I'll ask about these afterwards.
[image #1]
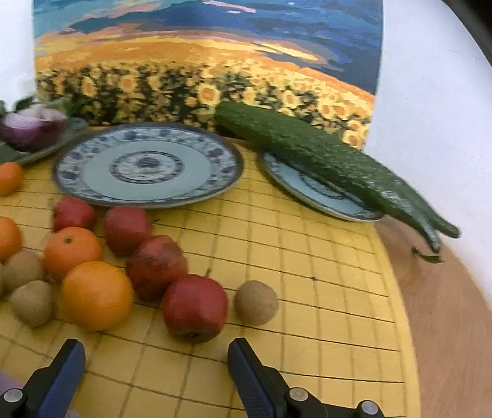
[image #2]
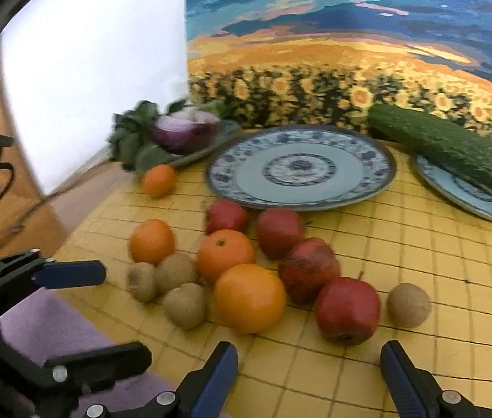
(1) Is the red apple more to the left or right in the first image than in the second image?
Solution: left
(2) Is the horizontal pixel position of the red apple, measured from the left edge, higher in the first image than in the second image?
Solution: no
